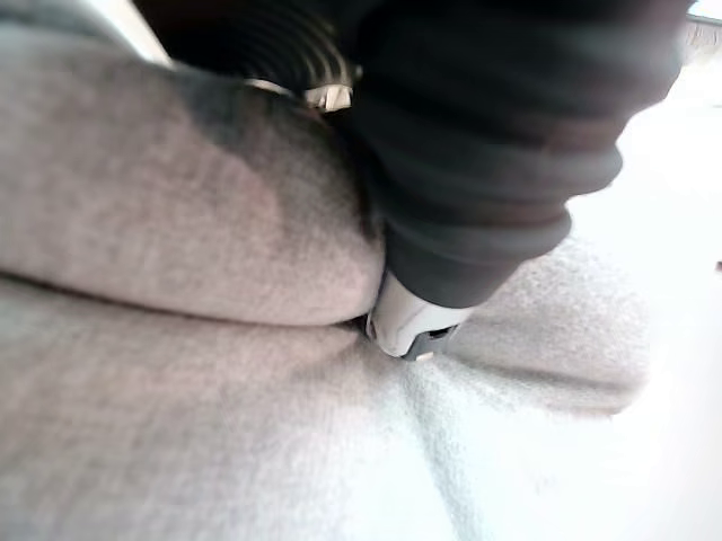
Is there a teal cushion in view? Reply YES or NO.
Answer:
NO
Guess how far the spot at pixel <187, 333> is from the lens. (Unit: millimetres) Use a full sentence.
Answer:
The camera's distance to the spot at pixel <187, 333> comes out to 71 mm.
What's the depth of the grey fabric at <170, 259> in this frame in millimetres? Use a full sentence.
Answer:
The distance from the camera to the grey fabric at <170, 259> is 65 mm.
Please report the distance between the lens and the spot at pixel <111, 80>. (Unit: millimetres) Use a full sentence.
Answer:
The estimated depth of the spot at pixel <111, 80> from the camera is 59 mm.
